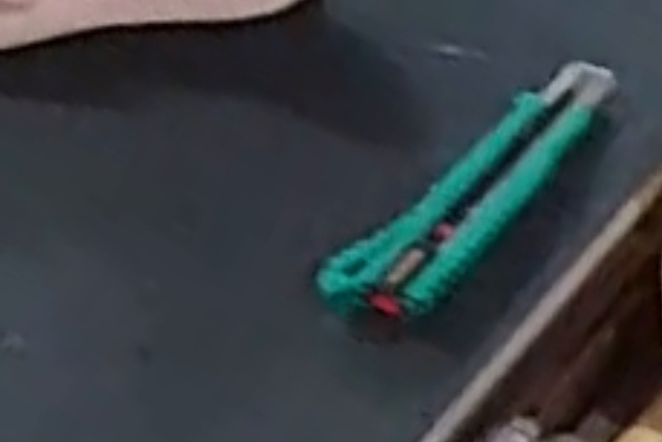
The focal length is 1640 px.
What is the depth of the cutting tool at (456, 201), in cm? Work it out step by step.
Edges: (337, 311), (613, 75)
Physical size across the view ≈ 14.9 cm
Size in the image = √((613 − 337)² + (311 − 75)²) = 363 px
Distance from the camera = focal length × physical size ÷ size in the image = 1640 × 14.9 ÷ 363 = 67.3 cm
